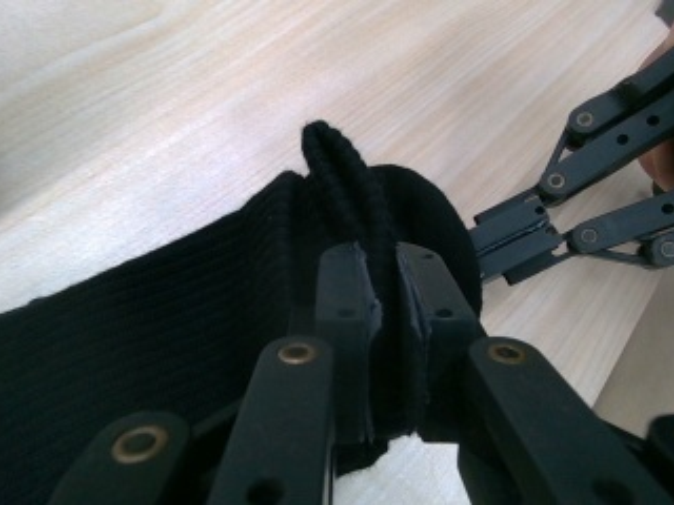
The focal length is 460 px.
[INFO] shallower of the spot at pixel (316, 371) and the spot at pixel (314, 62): spot at pixel (316, 371)
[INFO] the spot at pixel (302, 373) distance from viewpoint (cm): 6.6
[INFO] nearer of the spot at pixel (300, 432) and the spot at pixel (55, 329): spot at pixel (300, 432)
